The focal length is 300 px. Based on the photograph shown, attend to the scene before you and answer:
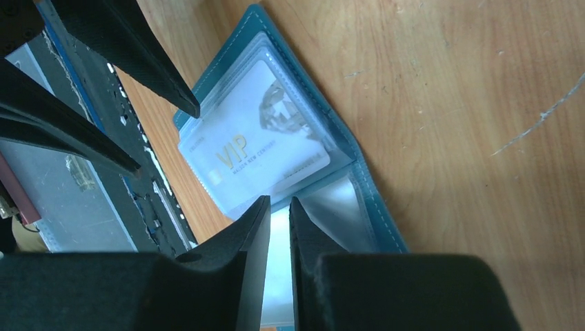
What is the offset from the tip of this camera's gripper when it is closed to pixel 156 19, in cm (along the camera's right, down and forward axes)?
(-7.4, -10.6, 2.7)

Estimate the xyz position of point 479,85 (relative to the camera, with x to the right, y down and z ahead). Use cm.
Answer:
(6.4, -2.7, 10.0)

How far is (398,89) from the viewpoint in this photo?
0.115 m

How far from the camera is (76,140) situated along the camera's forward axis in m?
0.109

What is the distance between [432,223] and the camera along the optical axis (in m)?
0.127

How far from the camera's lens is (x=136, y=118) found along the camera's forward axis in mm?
232

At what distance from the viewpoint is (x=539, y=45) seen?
0.289 feet

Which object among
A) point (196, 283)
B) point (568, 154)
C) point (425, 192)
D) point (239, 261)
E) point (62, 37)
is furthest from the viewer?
point (62, 37)

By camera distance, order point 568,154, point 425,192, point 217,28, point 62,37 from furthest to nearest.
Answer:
point 62,37, point 217,28, point 425,192, point 568,154

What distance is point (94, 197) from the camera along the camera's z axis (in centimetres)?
33.8

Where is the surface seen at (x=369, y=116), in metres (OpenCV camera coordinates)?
(0.034, -0.020, 0.126)

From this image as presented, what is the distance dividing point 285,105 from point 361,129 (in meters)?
0.035

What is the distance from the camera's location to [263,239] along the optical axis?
11.6cm

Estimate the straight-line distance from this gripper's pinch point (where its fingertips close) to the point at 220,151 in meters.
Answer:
0.044

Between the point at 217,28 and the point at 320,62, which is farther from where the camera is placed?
the point at 217,28

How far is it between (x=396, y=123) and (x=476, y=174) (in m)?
0.035

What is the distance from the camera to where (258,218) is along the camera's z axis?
0.111m

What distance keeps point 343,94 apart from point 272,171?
5.0cm

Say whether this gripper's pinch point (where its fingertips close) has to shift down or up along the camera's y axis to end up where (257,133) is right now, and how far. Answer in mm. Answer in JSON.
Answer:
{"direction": "up", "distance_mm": 34}

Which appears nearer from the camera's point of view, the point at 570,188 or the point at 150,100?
the point at 570,188

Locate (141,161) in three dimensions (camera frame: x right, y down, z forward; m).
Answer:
(-0.126, -0.002, 0.252)

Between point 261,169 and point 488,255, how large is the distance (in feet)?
0.348

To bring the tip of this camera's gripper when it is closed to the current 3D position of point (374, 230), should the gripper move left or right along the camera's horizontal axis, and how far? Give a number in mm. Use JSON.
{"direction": "right", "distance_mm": 44}

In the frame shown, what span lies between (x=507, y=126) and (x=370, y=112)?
0.048 meters

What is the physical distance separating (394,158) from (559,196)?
0.181ft

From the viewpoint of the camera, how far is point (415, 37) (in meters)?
0.105

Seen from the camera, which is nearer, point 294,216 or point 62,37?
point 294,216
